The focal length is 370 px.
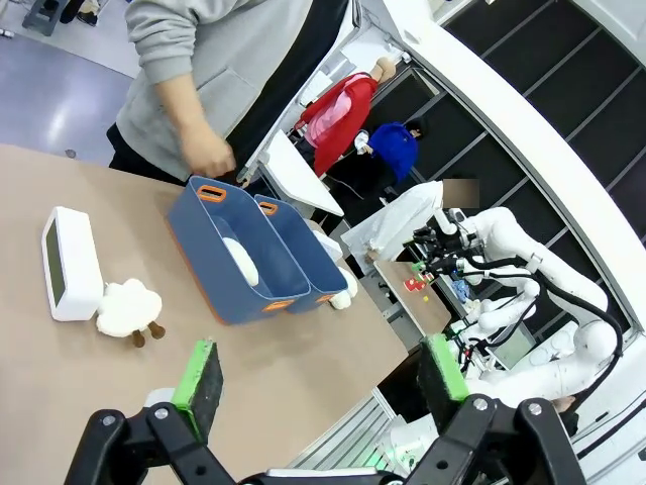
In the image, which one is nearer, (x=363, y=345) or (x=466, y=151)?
(x=363, y=345)

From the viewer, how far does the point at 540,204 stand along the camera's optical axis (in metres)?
3.733

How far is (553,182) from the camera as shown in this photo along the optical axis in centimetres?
347.3

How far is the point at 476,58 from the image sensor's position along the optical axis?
12.497ft

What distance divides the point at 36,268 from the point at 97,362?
143 mm

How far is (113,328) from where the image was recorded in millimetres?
384

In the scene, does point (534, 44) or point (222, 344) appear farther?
point (534, 44)

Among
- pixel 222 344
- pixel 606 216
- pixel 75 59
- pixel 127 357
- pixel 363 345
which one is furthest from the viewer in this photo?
pixel 606 216

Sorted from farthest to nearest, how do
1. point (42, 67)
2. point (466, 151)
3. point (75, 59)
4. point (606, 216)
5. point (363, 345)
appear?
point (466, 151) > point (606, 216) > point (75, 59) > point (42, 67) > point (363, 345)

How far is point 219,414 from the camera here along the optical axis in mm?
452

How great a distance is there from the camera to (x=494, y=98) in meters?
3.757

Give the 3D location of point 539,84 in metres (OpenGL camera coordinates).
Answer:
(2.533, 1.908, -3.455)

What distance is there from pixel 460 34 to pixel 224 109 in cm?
439.0

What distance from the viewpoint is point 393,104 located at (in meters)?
4.556

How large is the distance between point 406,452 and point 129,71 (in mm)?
3222

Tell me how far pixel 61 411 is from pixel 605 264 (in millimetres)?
4438

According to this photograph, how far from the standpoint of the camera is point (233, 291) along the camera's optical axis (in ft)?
1.851

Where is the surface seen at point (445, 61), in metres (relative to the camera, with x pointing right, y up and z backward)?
(1.537, 2.332, -3.997)

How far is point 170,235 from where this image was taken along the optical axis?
0.631 m

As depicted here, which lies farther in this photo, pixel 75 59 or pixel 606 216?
pixel 606 216

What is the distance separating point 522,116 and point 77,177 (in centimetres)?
434.6

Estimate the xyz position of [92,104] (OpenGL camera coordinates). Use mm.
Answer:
(-1555, 966, -1998)

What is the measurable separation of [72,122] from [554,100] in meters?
4.581
